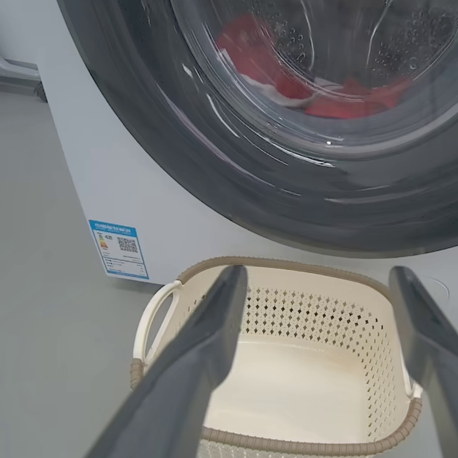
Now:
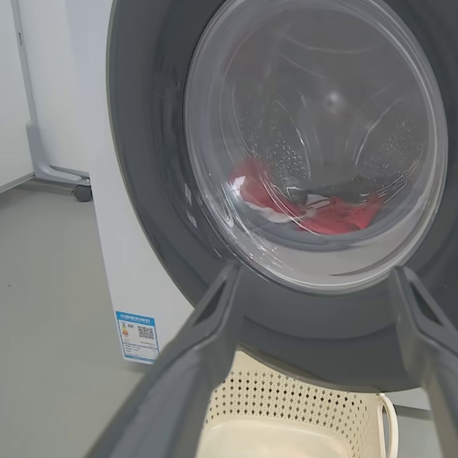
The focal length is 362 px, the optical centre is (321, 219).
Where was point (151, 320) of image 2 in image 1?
[132, 231]
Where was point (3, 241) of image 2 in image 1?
out of view
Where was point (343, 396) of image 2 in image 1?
[356, 314]
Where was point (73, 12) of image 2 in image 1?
out of view
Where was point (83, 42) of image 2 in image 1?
out of view
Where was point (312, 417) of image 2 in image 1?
[320, 335]
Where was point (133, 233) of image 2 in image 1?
[94, 120]
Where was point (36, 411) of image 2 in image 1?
[9, 332]
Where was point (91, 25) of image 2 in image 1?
out of view
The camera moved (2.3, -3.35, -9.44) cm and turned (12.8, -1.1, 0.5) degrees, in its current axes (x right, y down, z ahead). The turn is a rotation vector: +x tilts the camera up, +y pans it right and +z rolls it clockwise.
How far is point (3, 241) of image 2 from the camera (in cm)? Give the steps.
Same point in image 1: out of view, so can't triangulate
Estimated depth ≈ 85.0 cm
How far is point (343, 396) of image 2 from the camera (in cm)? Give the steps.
Same point in image 1: (356, 314)
Lens distortion: small
Without the rotation = (356, 314) rotated by (-12.8, 1.1, -0.5) degrees = (368, 407)
Parallax in x = 368 - 343 = 25 px
Pixels from centre = 368 - 321 = 47 px
Depth = (focal length · move right - pixels from centre · move ahead) / parallax = (362 · 2.3 - 47 · (-9.44)) / 25 = (832.6 - (-443.68)) / 25 = 1276.28 / 25 = 51.1 cm
